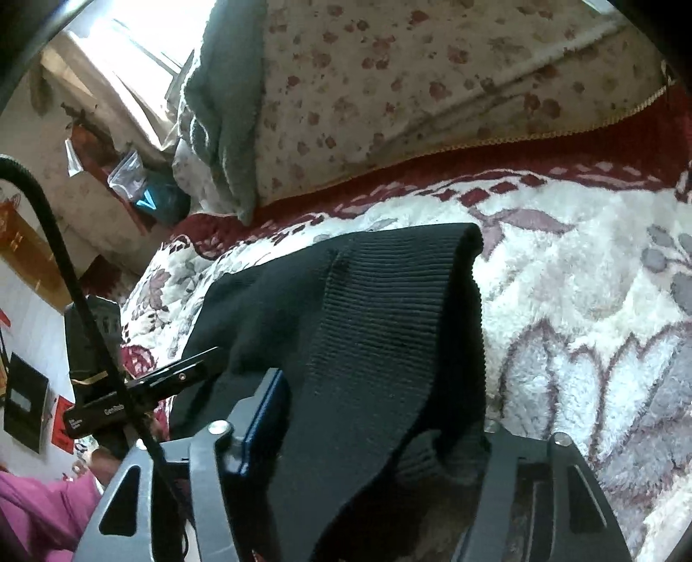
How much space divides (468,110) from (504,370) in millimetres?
309

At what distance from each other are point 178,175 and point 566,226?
114.2cm

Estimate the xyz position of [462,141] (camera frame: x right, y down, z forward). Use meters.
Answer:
(0.146, -0.213, 0.272)

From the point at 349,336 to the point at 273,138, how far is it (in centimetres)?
52.3

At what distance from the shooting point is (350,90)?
12.25 inches

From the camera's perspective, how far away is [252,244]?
18.09 inches

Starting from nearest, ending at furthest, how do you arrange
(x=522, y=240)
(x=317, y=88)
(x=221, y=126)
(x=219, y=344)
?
(x=522, y=240)
(x=219, y=344)
(x=317, y=88)
(x=221, y=126)

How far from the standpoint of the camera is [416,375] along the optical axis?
0.244 feet

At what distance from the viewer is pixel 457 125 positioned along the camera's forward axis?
259 mm

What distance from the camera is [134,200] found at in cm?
81.3

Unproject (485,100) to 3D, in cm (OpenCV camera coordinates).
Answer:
(16.4, -24.6, 21.5)

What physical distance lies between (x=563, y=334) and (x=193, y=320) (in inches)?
18.12

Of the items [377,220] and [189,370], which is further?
[377,220]

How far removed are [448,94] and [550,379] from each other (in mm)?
332

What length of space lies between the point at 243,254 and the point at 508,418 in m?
0.457

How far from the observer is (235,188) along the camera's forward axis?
0.528 metres

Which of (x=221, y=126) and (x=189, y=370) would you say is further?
(x=221, y=126)

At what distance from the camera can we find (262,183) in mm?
528

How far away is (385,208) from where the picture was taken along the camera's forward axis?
253mm

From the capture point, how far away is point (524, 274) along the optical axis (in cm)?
12.5

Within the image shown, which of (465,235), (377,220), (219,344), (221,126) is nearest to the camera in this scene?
(465,235)

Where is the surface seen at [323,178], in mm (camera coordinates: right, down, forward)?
(-44, -228, 433)

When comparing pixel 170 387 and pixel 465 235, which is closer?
pixel 465 235
